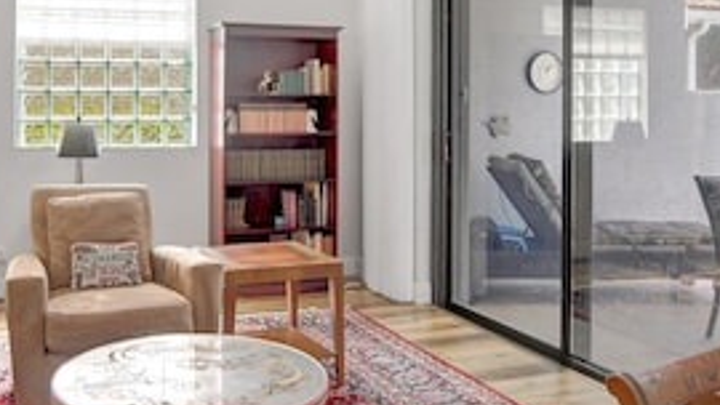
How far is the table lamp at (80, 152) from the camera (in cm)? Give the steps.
Endpoints: (77, 119), (77, 184)
Actual size ≈ 38.9 cm
Size in pixels = 184 - 119 = 65 px
Focal length ≈ 760 px
Depth = focal length · actual size / size in pixels = 760 · 38.9 / 65 = 454.8 cm
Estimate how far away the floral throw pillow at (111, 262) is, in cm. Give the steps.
Endpoints: (70, 266), (141, 265)
Actual size ≈ 33.8 cm
Size in pixels = √((141 - 70)² + (266 - 265)²) = 71 px
Depth = focal length · actual size / size in pixels = 760 · 33.8 / 71 = 361.8 cm
